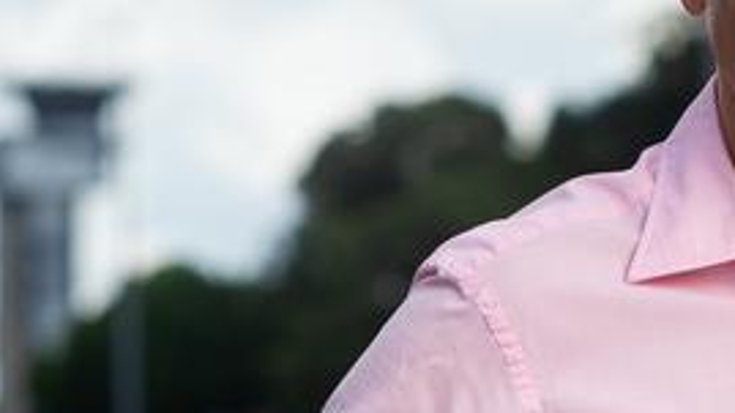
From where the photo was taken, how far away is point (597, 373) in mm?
2589

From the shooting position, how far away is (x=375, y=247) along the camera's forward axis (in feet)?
216

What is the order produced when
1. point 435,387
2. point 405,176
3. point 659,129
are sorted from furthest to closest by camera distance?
point 405,176, point 659,129, point 435,387

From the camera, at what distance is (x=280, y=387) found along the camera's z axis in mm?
68096

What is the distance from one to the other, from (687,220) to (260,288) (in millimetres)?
74332

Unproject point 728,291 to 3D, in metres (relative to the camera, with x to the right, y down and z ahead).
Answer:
(0.31, 0.07, 2.65)

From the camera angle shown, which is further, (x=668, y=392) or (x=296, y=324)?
(x=296, y=324)

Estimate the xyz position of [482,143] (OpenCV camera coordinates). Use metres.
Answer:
(2.95, -1.62, 79.12)

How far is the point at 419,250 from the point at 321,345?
292 cm

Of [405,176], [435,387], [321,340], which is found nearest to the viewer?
[435,387]

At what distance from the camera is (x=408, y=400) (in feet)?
8.48

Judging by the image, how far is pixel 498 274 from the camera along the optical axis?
2.61m

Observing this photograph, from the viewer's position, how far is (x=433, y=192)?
66128 mm

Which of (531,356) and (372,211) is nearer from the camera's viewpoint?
(531,356)

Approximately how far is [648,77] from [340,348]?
10.2m

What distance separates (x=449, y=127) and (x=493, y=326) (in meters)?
76.9

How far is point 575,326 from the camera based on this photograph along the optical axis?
8.57 feet

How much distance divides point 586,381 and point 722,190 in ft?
0.80

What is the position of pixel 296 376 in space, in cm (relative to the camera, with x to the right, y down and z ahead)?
(-152, 363, 6626)

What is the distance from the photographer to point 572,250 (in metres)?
2.65

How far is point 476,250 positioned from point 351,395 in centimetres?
16

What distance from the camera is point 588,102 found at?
6131 centimetres
